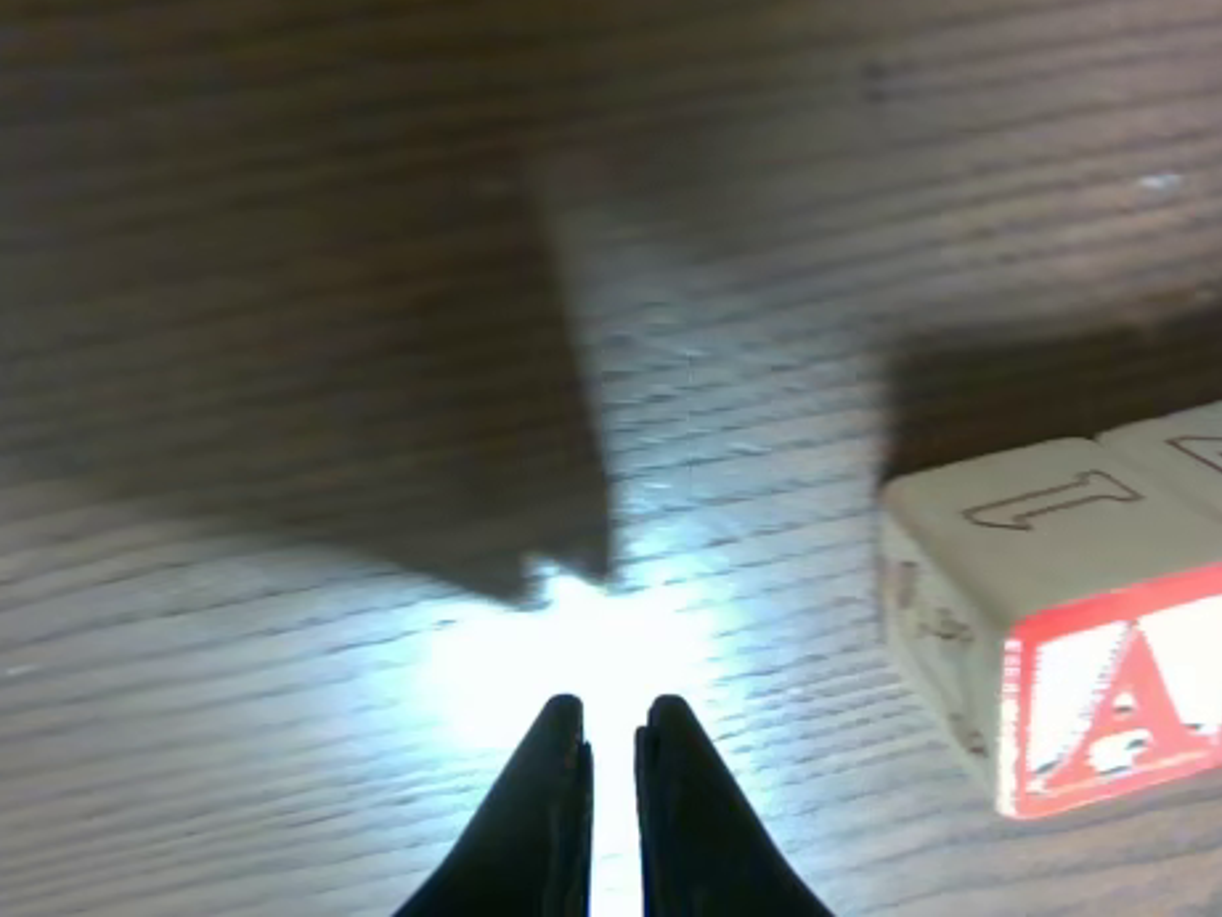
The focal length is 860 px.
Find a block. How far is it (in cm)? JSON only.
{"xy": [1074, 594], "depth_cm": 8.4}
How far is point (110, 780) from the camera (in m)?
0.107
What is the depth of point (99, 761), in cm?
10.5
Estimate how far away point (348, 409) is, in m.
0.093
